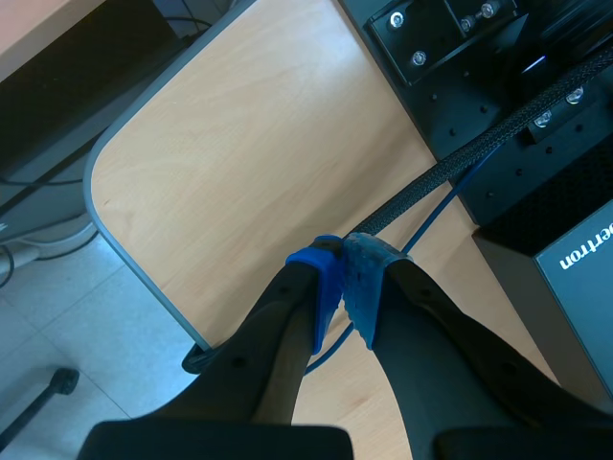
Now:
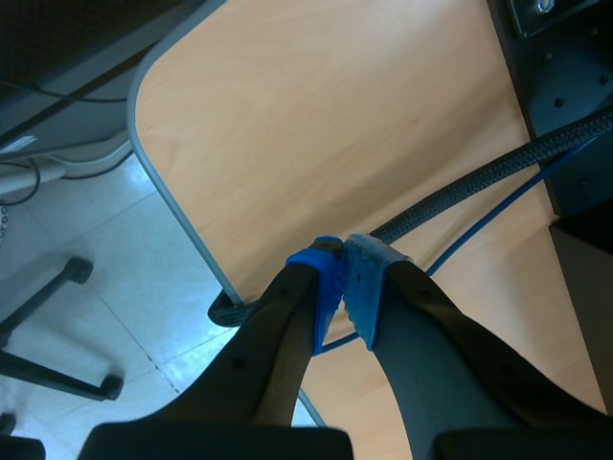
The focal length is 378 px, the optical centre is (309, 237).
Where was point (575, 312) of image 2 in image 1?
[515, 309]
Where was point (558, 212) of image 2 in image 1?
[477, 222]
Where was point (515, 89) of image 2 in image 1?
[415, 126]
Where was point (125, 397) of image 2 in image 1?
out of view
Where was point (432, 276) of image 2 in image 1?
hidden
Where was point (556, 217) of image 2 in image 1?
[477, 226]
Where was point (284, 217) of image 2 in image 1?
[237, 263]
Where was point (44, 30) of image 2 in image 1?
[7, 129]
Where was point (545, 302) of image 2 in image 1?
[486, 303]
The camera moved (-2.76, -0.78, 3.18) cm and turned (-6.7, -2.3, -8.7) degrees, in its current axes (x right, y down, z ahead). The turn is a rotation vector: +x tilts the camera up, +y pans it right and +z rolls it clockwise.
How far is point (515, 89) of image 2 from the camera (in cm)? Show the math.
Match in image 1: (415, 126)
Lens distortion: small
With the camera's turn undone = (415, 126) rotated by (6.7, 2.3, 8.7) degrees = (456, 94)
Shift in x = 456 − 515 = -59 px
Pixels from centre = 456 − 309 = 147 px
Depth = (focal length × move right − pixels from centre × move ahead) ÷ shift = (378 × (-2.76) − 147 × 3.18) ÷ (-59) = (-1043.28 − 467.46) ÷ (-59) = -1510.74 ÷ (-59) = 25.6 cm
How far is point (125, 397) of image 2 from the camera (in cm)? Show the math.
Match in image 1: out of view, so can't triangulate
Depth ≈ 119.3 cm
